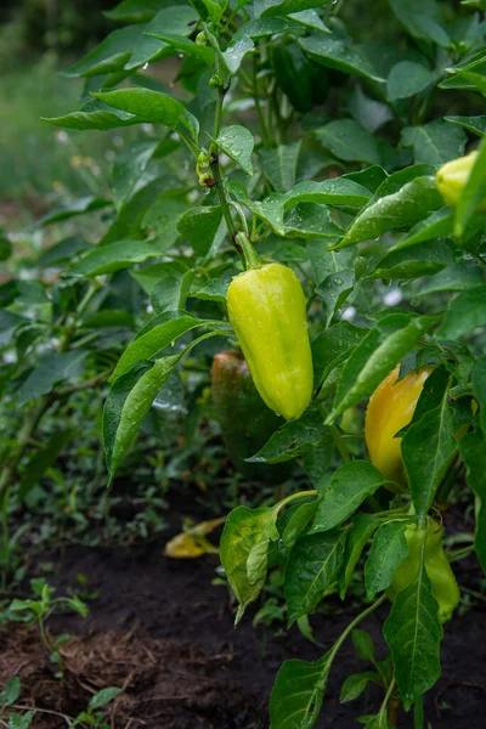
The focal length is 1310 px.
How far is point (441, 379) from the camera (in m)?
0.898
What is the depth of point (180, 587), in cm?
136.9
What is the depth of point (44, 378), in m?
1.314
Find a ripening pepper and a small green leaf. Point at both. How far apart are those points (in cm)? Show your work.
Ripening pepper: at (273, 335), depth ≈ 91.6 cm
Small green leaf: at (414, 638), depth ≈ 90.9 cm
Difference across the image ≈ 23.1 cm
Depth difference = 91.6 − 90.9 = 0.7 cm
Straight-line distance = √(difference across the image² + depth difference²) = √(23.1² + 0.7²) = 23.1 cm
